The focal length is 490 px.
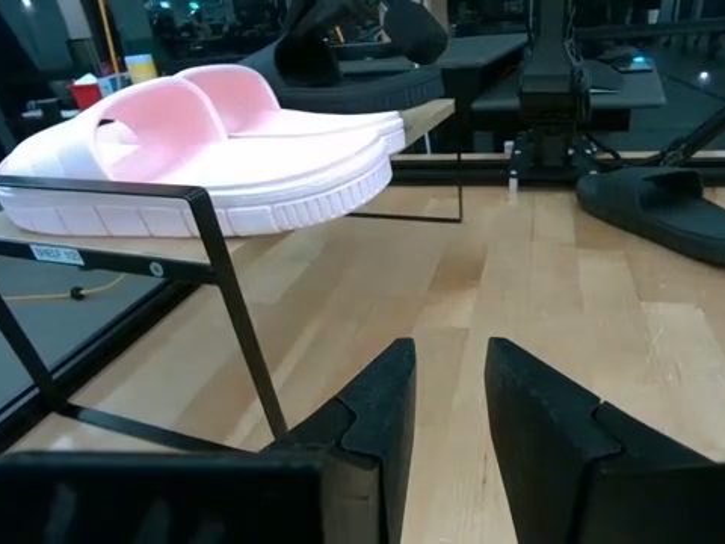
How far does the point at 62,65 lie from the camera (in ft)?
11.27

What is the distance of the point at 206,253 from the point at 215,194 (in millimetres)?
28

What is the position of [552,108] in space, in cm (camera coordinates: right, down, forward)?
(25.1, -21.6, 62.5)

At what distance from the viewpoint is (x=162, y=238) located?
0.26 metres

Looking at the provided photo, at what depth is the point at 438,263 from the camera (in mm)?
516

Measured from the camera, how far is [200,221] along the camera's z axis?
0.21m

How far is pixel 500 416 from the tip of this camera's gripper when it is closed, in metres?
0.02

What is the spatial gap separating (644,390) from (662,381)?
18 mm

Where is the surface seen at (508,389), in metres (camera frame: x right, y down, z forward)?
(0.026, 0.021, 0.084)

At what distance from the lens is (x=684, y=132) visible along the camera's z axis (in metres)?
0.67

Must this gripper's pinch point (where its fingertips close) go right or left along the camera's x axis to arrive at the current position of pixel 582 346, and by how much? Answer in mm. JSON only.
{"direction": "right", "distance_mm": 150}

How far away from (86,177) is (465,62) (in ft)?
2.92

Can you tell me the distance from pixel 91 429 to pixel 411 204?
0.46 meters

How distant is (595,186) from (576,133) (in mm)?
134

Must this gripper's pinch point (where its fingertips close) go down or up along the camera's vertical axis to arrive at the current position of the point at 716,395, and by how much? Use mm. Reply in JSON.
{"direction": "down", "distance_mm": 61}

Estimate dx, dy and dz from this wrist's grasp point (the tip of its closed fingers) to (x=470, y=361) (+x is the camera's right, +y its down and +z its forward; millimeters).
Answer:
(63, 48, 260)

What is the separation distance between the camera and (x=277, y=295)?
50.2 cm

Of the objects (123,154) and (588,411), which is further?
(123,154)

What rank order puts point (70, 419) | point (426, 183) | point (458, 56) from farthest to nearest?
point (458, 56)
point (426, 183)
point (70, 419)

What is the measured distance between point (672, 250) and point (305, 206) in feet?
1.39

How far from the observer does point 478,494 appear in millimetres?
265

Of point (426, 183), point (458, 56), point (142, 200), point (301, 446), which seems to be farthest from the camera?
point (458, 56)

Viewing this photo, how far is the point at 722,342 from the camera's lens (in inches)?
13.54

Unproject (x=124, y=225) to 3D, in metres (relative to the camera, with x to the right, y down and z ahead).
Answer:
(-0.118, -0.023, 0.256)

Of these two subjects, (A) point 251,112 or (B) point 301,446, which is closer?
(B) point 301,446

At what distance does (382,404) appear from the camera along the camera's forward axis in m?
0.07

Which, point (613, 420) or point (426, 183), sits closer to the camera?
point (613, 420)
